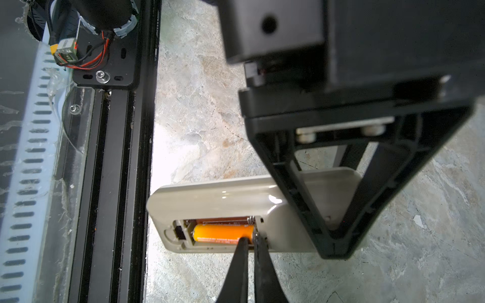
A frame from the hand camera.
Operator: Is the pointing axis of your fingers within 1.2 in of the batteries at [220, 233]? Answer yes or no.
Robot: Yes.
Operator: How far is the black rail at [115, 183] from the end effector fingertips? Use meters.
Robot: About 0.197 m.
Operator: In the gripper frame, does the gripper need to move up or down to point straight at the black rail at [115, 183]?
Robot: Down.
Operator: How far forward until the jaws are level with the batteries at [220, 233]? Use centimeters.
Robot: About 0.9 cm.
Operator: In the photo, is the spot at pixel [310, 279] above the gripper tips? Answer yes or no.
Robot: No.
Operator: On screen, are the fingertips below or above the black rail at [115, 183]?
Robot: Below.
